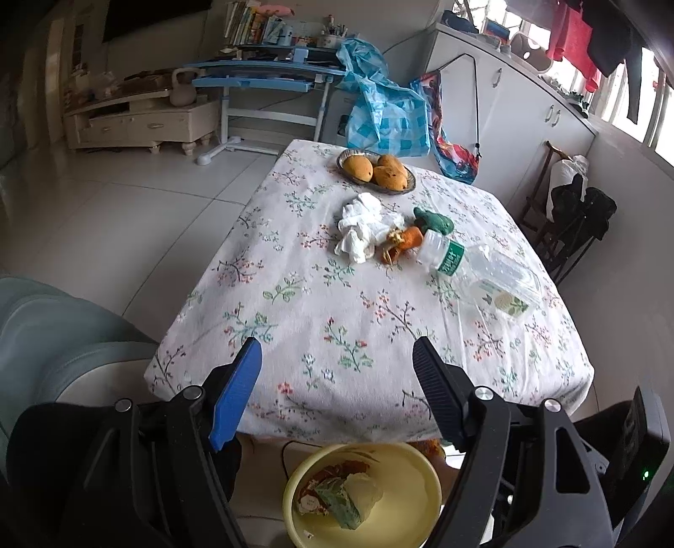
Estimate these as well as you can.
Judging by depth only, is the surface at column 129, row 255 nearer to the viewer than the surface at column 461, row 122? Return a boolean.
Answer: true
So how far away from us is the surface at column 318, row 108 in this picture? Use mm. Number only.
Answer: 1269
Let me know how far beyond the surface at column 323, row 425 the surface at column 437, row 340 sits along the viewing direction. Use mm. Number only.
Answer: 34
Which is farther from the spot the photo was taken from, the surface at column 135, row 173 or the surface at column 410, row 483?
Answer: surface at column 135, row 173
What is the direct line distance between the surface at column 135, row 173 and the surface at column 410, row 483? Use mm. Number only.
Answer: 1736
